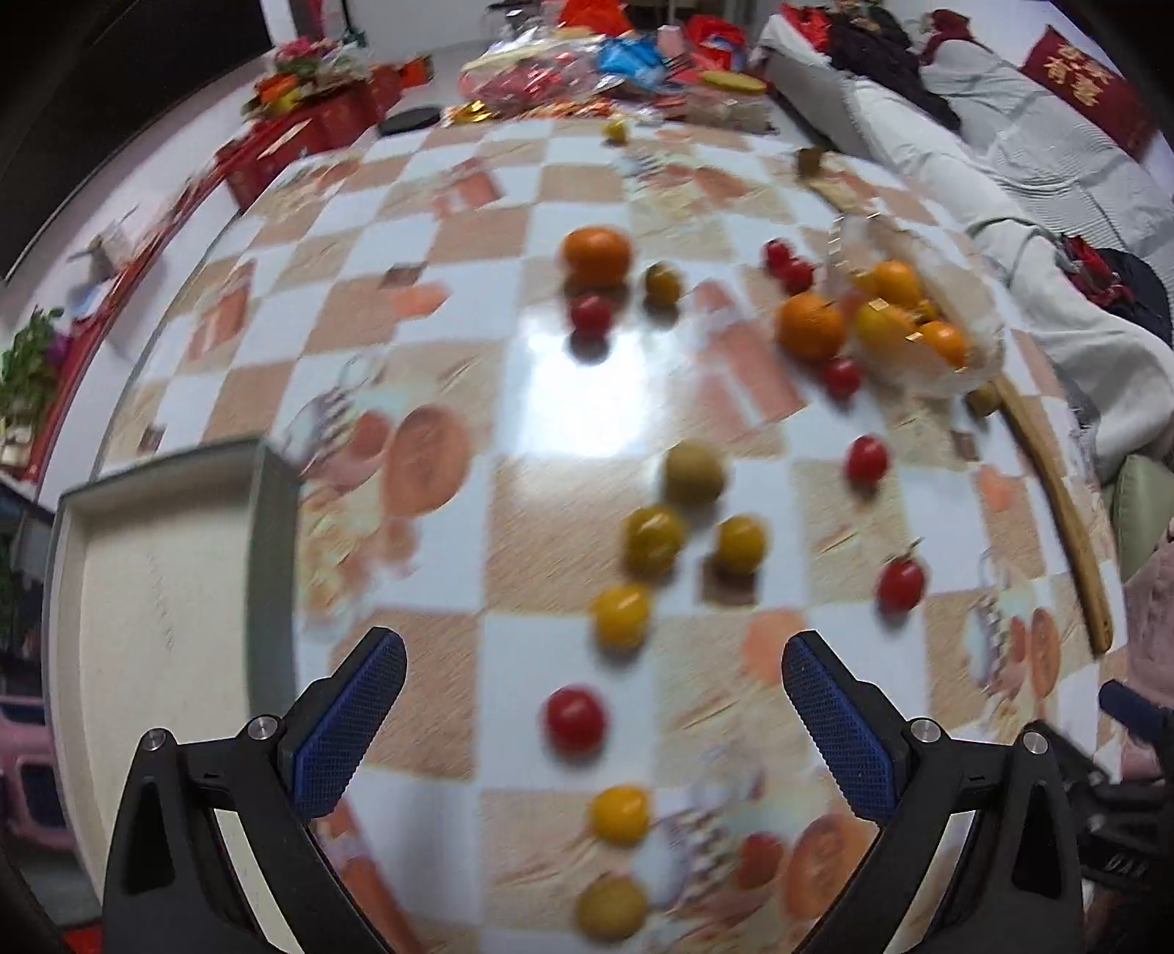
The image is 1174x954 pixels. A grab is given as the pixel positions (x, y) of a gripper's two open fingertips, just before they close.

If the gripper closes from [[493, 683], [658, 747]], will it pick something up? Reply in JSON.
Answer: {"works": true}

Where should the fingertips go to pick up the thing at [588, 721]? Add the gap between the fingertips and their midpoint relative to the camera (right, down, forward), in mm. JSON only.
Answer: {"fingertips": [[517, 699], [635, 730]], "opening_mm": 43, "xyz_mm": [-6, 75, 146]}

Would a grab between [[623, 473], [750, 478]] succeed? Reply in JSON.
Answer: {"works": true}

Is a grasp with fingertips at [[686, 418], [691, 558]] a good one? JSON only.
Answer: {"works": false, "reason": "blocked"}

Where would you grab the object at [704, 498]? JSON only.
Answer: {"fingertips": [[625, 473], [751, 488]]}

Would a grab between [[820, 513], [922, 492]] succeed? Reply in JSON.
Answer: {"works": false, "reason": "misses"}

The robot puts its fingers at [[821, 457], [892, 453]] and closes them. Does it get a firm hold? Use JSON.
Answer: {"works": true}

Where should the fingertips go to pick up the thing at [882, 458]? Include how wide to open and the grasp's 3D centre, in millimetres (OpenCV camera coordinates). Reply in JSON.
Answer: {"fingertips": [[834, 430], [889, 501]], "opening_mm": 43, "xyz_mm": [126, -17, 184]}

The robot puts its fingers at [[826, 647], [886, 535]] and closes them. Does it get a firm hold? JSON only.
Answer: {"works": false, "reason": "slips"}

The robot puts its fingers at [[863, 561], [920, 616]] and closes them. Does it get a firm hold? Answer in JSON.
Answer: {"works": true}

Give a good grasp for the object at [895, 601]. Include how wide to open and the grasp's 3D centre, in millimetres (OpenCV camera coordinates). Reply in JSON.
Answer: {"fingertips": [[878, 539], [905, 637]], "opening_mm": 45, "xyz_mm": [130, 37, 162]}

